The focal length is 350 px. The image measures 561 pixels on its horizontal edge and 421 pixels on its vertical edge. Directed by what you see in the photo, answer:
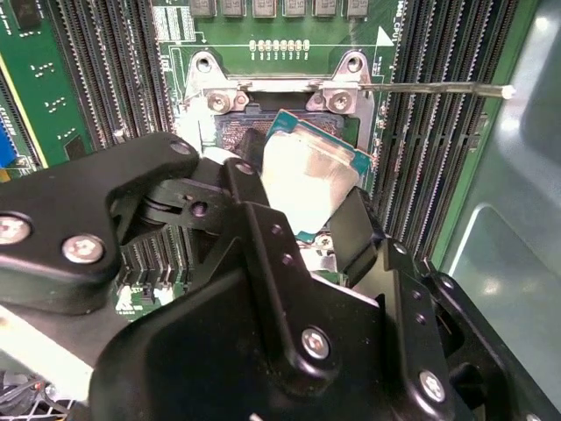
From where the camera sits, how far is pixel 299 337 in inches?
2.45

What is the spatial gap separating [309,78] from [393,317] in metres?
0.091

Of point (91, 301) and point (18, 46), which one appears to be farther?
point (18, 46)

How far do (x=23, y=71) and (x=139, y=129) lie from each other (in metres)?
0.044

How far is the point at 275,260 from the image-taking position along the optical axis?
7.7cm

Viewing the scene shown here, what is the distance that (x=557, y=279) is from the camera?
4.67 inches

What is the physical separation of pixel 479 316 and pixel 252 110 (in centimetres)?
10.6

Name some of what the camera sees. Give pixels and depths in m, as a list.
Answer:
- cpu [307,167]: 0.143 m
- motherboard socket [230,139]: 0.143 m

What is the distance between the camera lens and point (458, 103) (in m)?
0.138

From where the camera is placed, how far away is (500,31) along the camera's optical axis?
12.2 centimetres

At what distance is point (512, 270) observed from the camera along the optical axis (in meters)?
0.141

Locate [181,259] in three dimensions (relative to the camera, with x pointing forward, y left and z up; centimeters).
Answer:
(17.8, 5.0, -2.6)

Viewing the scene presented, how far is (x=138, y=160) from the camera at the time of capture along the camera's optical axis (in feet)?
0.299

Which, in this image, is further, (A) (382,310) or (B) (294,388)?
(A) (382,310)

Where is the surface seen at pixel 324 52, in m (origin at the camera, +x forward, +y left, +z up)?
(0.127, -0.017, 0.058)

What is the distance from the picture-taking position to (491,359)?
90 millimetres

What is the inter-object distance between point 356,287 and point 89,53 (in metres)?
0.125

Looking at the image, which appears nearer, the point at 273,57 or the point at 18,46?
the point at 18,46
